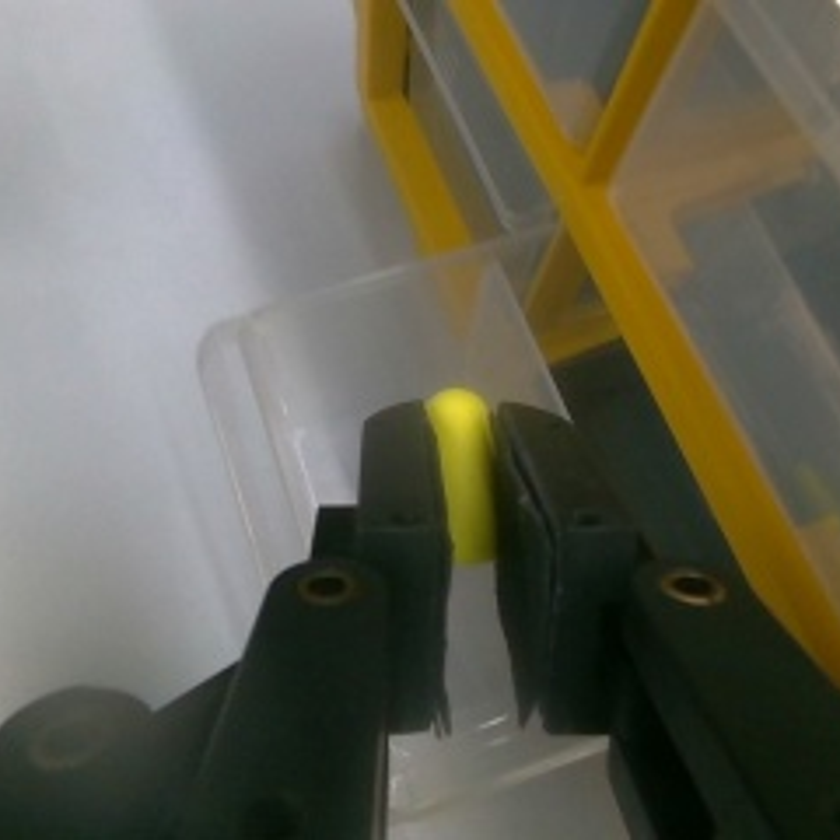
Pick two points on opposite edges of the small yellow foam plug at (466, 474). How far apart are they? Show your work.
Physical size ~ 2.1 cm
Edges: (454, 389), (479, 562)
Size in pixels = sqrt((479 - 454)**2 + (562 - 389)**2) = 175 px
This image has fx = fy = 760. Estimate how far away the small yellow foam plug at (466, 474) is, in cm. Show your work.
Depth = focal length * physical size / size in pixels = 760 * 2.1 / 175 = 9.1 cm
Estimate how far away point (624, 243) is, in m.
0.18
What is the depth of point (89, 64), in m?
0.33
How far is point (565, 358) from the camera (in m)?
0.27
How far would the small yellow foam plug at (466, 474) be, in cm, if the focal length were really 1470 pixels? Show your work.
Depth = focal length * physical size / size in pixels = 1470 * 2.1 / 175 = 17.6 cm
